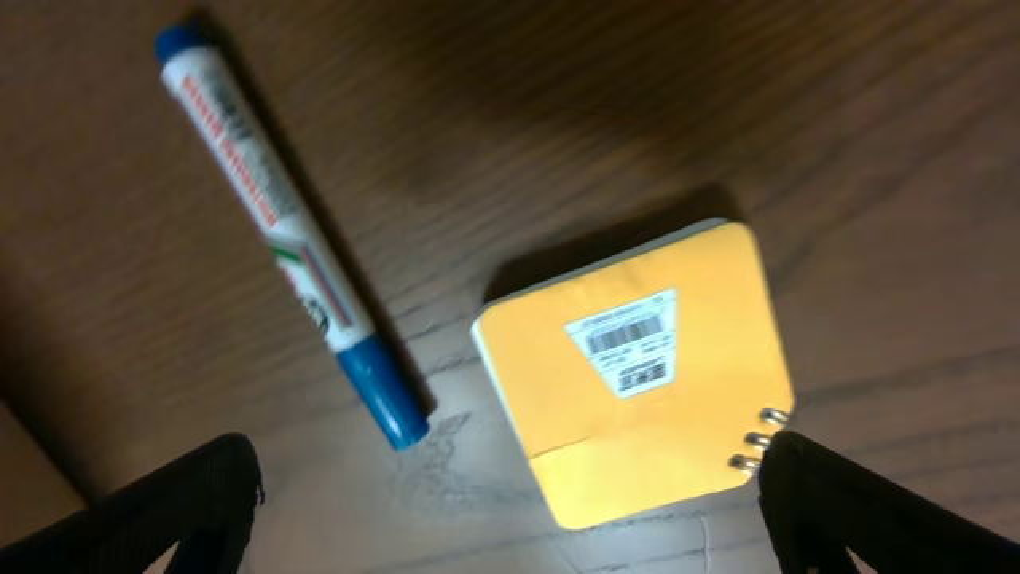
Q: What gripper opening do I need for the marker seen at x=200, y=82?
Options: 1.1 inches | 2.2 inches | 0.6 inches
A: 0.6 inches
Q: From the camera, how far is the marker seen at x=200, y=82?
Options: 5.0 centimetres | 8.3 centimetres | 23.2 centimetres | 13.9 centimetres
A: 13.9 centimetres
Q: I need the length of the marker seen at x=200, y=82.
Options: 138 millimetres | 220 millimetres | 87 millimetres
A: 138 millimetres
